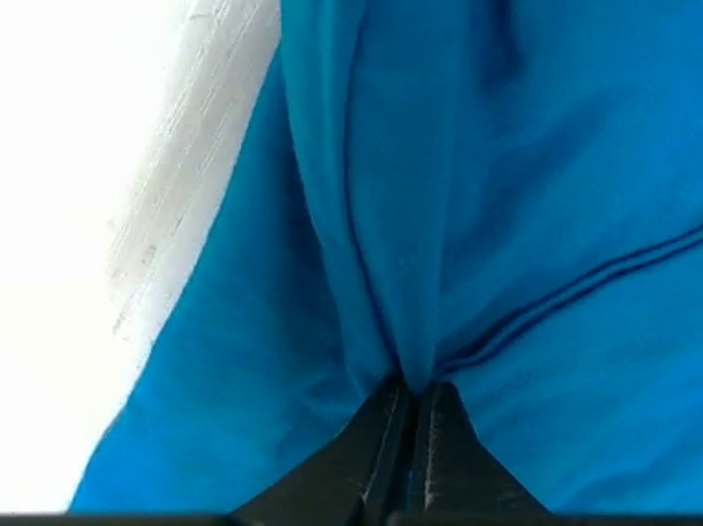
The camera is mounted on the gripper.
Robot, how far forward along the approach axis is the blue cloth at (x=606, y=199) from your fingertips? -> 26 millimeters
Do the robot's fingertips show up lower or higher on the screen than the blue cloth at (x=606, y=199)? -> Lower
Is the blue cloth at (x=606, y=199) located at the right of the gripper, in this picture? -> Yep
